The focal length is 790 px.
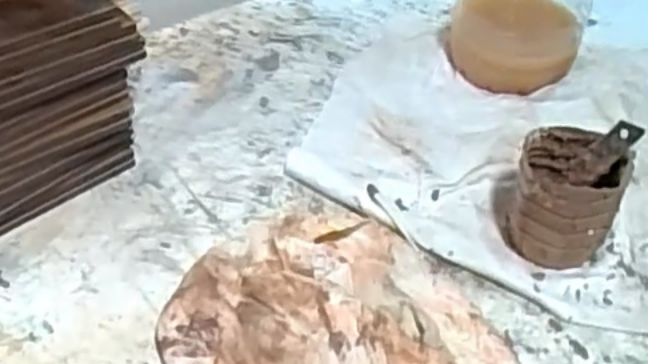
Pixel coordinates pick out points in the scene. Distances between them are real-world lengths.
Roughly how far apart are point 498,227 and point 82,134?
0.29 m

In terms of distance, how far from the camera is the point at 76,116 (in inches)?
20.37

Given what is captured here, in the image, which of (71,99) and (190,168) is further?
(190,168)

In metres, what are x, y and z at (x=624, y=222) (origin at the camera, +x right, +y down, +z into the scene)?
(0.203, 0.027, 0.532)

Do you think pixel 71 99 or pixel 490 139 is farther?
pixel 490 139

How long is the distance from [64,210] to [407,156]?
0.24 m

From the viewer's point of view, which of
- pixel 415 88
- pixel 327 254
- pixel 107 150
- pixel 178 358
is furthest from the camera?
pixel 415 88

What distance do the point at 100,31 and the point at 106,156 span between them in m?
0.10

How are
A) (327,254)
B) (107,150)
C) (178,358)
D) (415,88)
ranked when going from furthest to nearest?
(415,88)
(107,150)
(327,254)
(178,358)

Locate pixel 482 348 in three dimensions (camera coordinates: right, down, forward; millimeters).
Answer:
(94, 99, 465)

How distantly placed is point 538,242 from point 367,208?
0.374 ft

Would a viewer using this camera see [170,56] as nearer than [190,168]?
No

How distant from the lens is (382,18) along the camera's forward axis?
28.53 inches

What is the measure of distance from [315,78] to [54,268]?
26.7cm

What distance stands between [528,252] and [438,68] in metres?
0.21

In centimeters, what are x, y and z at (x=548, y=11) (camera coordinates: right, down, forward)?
(18.3, -13.9, 64.3)

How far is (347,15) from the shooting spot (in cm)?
72.8

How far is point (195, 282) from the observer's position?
46.3cm

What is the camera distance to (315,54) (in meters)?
0.69

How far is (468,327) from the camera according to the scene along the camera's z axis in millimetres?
477

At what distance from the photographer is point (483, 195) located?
54.7 centimetres

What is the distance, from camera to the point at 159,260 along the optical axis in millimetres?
512

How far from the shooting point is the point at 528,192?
0.47 metres
